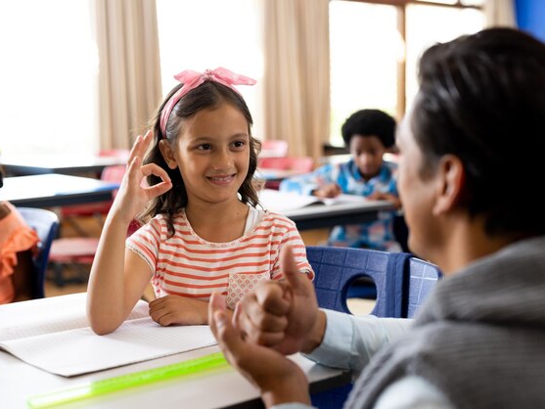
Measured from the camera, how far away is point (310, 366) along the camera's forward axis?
3.94 ft

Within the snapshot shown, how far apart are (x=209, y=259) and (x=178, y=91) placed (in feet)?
1.36

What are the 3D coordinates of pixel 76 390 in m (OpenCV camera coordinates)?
(-0.28, 0.27, 1.09)

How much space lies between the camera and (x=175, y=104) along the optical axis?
1.80 metres

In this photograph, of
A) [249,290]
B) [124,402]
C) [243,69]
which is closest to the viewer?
[124,402]

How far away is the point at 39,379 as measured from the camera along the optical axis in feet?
3.83

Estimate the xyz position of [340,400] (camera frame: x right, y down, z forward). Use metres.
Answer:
(0.14, 0.39, 1.53)

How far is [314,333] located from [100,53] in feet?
18.4

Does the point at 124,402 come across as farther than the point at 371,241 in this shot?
No

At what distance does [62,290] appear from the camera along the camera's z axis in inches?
189

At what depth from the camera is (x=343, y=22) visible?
8.21 m

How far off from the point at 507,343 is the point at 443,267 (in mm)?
184

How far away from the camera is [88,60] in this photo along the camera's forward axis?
6.36 metres

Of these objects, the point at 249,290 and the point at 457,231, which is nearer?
the point at 457,231

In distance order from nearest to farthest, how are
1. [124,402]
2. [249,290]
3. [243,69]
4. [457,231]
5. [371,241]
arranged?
[457,231] < [124,402] < [249,290] < [371,241] < [243,69]

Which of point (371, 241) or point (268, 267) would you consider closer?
point (268, 267)

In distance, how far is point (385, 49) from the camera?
8727mm

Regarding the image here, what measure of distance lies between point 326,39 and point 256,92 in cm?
105

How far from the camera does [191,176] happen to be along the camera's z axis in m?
1.76

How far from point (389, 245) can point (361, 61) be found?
5.23 m

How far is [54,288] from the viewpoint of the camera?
16.0 ft

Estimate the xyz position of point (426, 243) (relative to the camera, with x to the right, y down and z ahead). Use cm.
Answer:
(17, 4, 86)

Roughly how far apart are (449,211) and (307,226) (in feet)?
7.76
